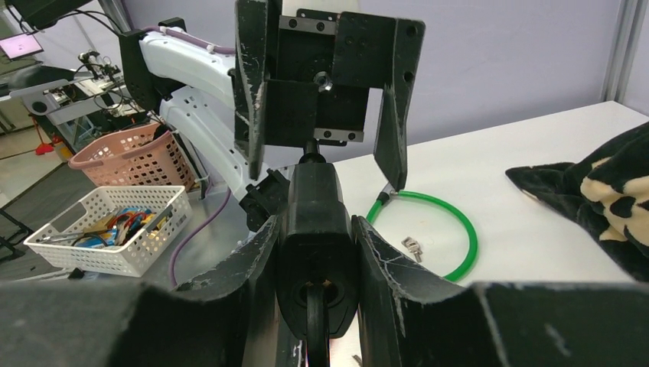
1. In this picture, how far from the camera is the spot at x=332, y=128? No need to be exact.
27 cm.
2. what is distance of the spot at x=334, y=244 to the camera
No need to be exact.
10 cm.
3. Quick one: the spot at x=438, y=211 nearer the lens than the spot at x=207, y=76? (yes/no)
No.
